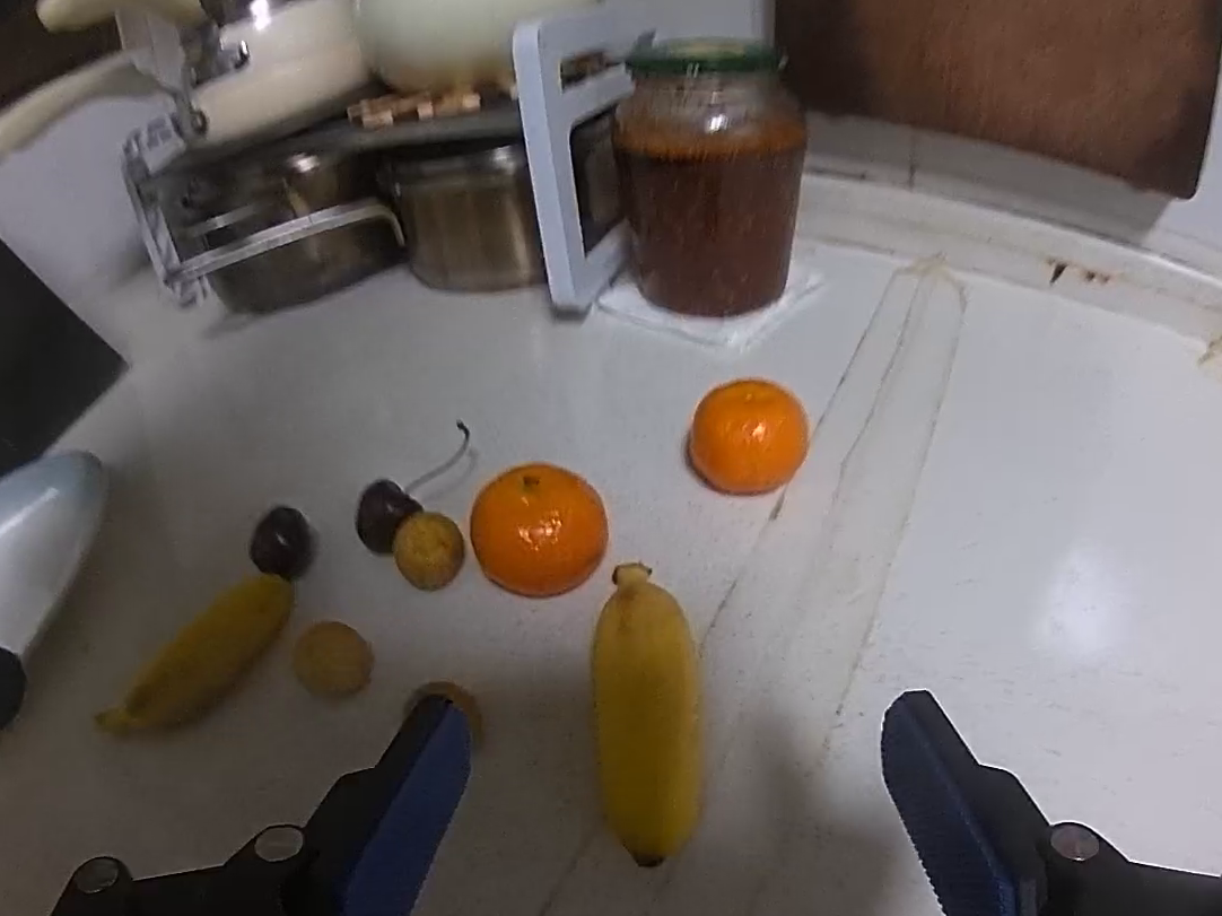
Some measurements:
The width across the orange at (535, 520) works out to 1.8 inches.
